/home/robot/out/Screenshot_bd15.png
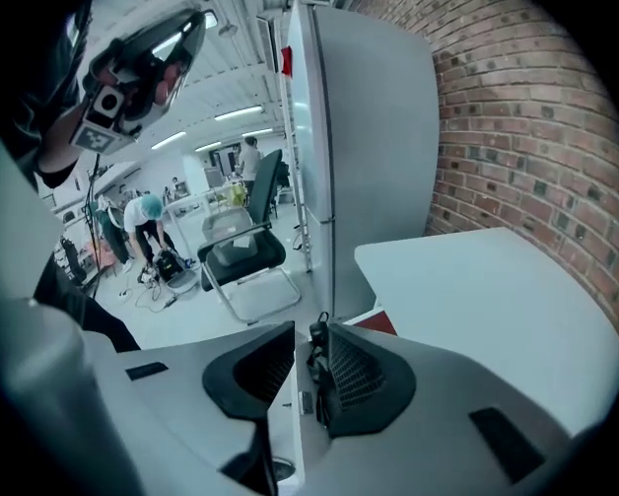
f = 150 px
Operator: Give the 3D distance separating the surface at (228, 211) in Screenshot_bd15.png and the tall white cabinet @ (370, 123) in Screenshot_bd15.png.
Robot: 37.9 inches
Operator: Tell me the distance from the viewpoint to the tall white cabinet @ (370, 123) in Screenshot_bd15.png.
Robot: 15.2 inches
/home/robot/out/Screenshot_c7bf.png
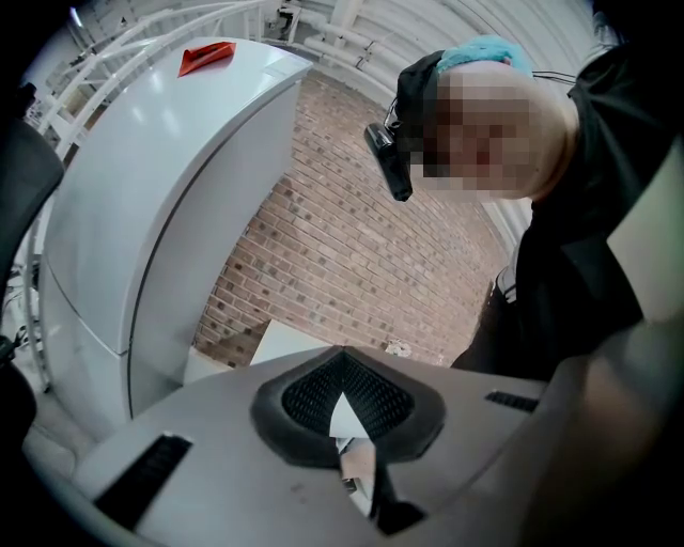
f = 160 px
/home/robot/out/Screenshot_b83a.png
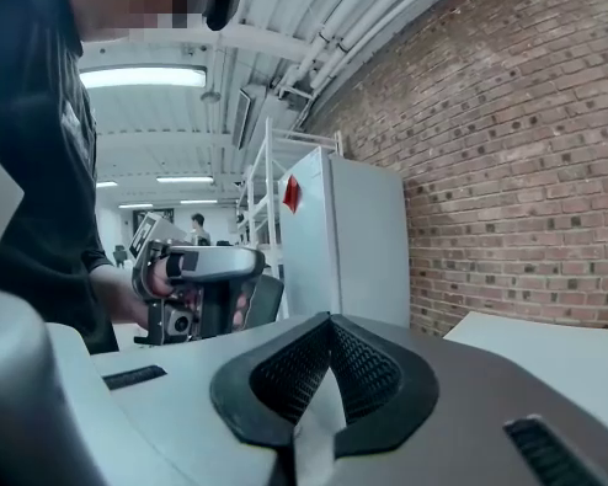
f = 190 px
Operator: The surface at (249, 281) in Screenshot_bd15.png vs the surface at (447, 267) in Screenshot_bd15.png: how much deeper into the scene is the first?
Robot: 43.7 inches
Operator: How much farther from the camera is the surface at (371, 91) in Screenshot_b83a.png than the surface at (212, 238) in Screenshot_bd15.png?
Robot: 17.7 inches
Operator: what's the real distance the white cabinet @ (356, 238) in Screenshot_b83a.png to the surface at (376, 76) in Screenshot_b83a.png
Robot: 49.6 inches
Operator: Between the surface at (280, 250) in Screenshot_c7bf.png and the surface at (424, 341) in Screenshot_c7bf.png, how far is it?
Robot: 48.3 inches
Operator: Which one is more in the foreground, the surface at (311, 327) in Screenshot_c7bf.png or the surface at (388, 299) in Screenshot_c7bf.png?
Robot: The surface at (311, 327) in Screenshot_c7bf.png
